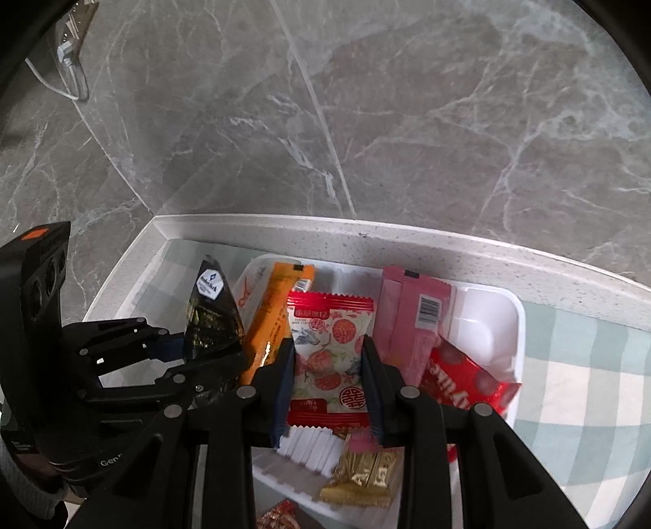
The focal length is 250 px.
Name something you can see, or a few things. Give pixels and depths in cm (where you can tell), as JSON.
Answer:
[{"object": "speckled white ledge", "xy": [407, 244], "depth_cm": 19.3}, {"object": "pale green-and-white checked cloth", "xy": [577, 366]}, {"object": "white ribbed insert", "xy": [309, 446], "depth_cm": 16.4}, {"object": "grey marble-patterned wall", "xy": [366, 101], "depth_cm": 12.1}]

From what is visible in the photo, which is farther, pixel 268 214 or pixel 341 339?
pixel 268 214

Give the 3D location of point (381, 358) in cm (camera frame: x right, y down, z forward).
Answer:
(3.2, 4.6, 13.3)

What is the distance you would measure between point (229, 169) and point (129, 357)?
199 millimetres

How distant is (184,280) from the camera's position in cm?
34.3

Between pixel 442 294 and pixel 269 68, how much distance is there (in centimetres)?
19.2

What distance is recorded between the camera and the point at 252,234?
288 millimetres

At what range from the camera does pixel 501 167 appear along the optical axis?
11.3cm

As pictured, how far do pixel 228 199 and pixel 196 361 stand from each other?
0.696 ft

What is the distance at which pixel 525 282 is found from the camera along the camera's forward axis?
0.505ft

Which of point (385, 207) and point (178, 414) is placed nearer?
point (178, 414)

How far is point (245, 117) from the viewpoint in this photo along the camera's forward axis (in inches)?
6.41

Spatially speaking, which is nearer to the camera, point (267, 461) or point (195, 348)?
point (195, 348)

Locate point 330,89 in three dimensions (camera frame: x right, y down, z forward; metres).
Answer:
(0.003, -0.118, 0.122)

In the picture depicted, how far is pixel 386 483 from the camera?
11.7cm

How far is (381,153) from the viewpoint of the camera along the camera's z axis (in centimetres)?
15.0

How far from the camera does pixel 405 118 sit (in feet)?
0.394

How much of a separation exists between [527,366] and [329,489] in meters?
0.178
